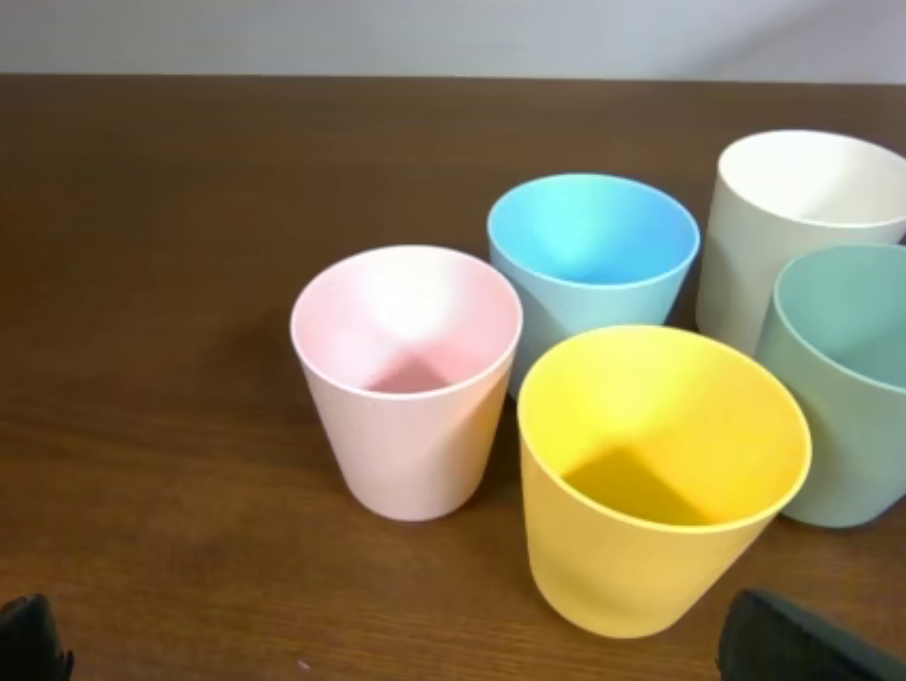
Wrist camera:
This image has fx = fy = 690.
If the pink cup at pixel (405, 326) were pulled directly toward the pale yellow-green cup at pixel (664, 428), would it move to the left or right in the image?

right

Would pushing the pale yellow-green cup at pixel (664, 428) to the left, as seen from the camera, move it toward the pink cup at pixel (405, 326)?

yes

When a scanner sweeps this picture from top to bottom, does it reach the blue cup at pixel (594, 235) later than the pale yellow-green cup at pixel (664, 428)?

no

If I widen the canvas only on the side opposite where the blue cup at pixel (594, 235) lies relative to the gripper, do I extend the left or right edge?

left

